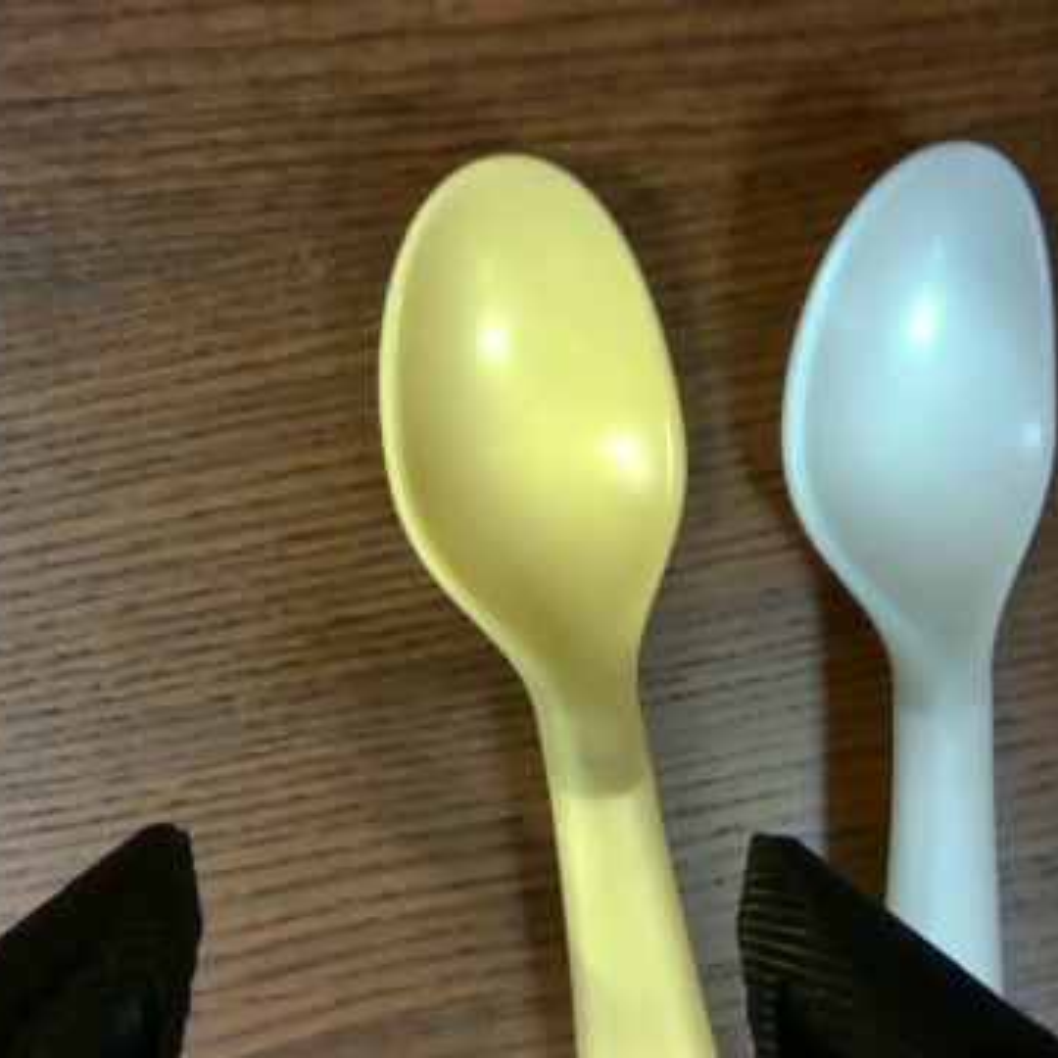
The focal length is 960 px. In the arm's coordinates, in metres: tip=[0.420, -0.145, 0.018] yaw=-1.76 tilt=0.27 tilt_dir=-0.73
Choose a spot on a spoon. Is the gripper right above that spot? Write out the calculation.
Spoon: at (530, 424)
Going straight down, the gripper lands at: (436, 755)
Offset right in the picture ≈ 0.008 m
Offset up in the picture ≈ 0.043 m
Picture right, in the arm's axes = (cos(yaw), sin(yaw)) = (cos(-1.76), sin(-1.76)) = (-0.188, -0.982)
Picture up, in the arm's axes = (-sin(yaw), cos(yaw)) = (0.982, -0.188)
Move = offset right × picture right + offset up × picture up = 0.008 × (-0.188, -0.982) + 0.043 × (0.982, -0.188) = (0.041, -0.016) m
New position = tip + move = (0.420, -0.145) + (0.041, -0.016) = (0.461, -0.161) m
Distance to move = √(0.041² + (-0.016)²) = 0.044 m
Lined up (within 0.02 m)? 0.044 ≥ 0.02, so no
